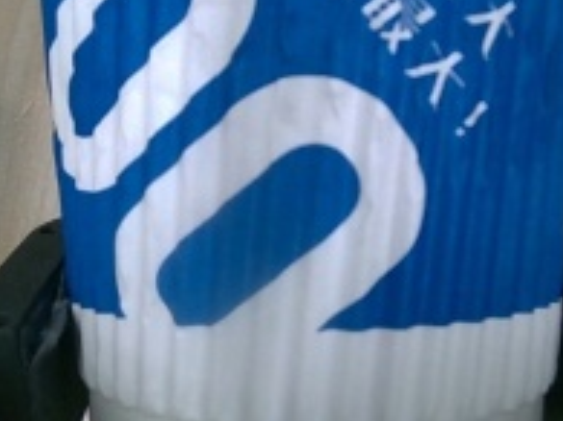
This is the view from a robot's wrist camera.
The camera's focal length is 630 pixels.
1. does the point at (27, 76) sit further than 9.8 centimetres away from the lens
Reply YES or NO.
YES
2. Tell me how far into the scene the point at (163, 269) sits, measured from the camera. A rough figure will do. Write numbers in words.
six centimetres
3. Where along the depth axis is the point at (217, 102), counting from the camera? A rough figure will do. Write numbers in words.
five centimetres
